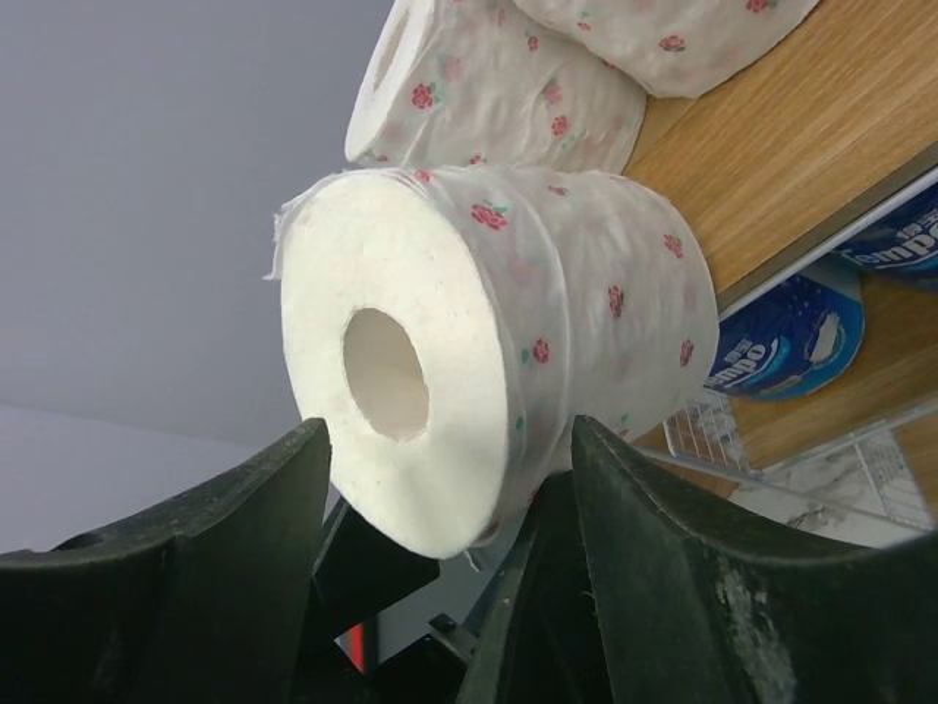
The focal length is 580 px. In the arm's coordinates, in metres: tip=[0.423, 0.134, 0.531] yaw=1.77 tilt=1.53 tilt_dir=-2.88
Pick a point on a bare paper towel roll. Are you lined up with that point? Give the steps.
Bare paper towel roll: at (471, 308)
Going straight down, the gripper lands at: (459, 433)
Gap right in the image ≈ 0.024 m
Gap up in the image ≈ 0.020 m
Image right, in the arm's axes = (cos(yaw), sin(yaw)) = (cos(1.77), sin(1.77)) = (-0.198, 0.980)
Image up, in the arm's axes = (-sin(yaw), cos(yaw)) = (-0.980, -0.198)
Move = gap right × image right + gap up × image up = 0.024 × (-0.198, 0.980) + 0.020 × (-0.980, -0.198) = (-0.024, 0.020) m
New position = tip + move = (0.423, 0.134) + (-0.024, 0.020) = (0.399, 0.154) m
Length of the move = √((-0.024)² + 0.020²) = 0.031 m
Lined up (within 0.02 m)? 0.031 ≥ 0.02, so no
